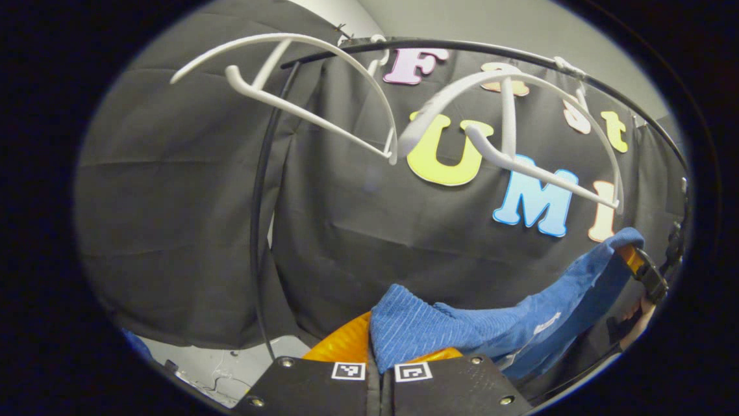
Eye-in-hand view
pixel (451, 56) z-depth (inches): 27
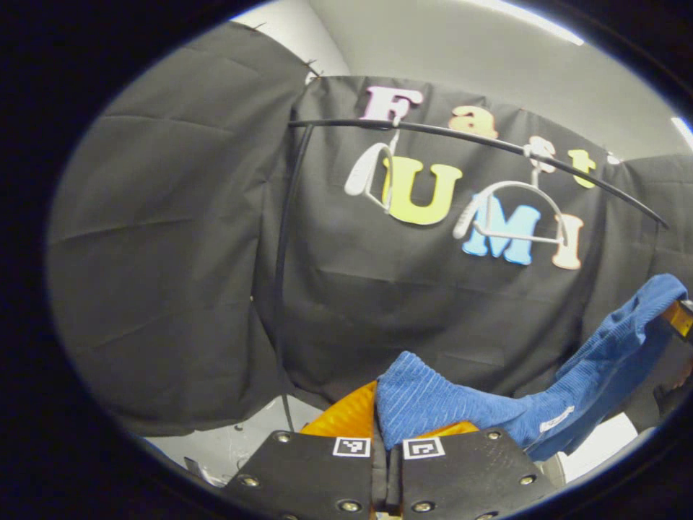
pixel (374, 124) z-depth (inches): 14
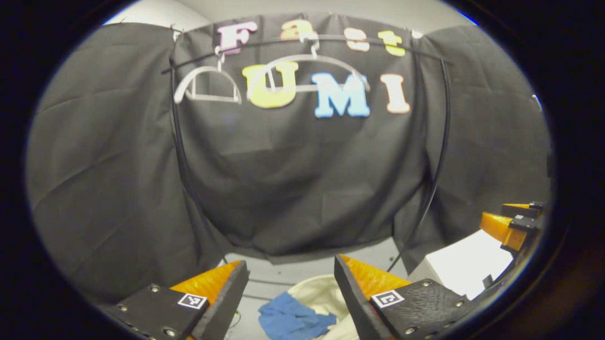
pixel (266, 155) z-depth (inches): 39
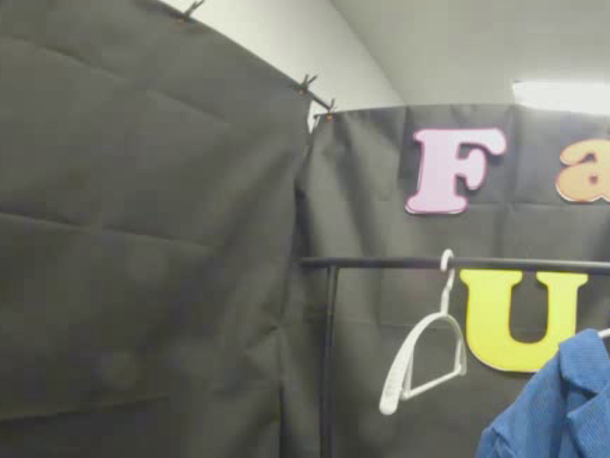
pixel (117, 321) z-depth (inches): 35
